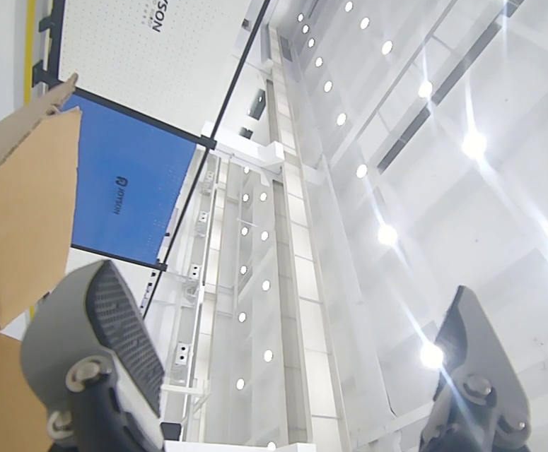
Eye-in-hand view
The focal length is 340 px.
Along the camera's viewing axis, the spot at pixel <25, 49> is 2.047 metres out.
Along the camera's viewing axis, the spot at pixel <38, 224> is 0.406 metres out.
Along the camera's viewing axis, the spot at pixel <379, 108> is 6.211 metres out.
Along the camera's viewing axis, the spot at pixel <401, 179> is 5.448 metres out.
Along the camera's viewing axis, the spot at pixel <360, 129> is 6.476 metres out.
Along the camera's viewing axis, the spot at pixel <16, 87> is 2.088 metres out.
